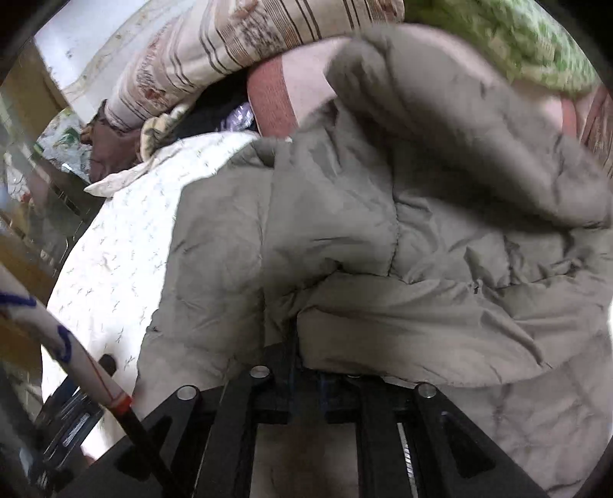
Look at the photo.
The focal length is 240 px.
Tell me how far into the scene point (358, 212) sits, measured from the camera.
127 mm
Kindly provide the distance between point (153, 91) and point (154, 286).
463 mm
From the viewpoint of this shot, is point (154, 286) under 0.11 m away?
No
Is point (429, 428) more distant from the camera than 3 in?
No
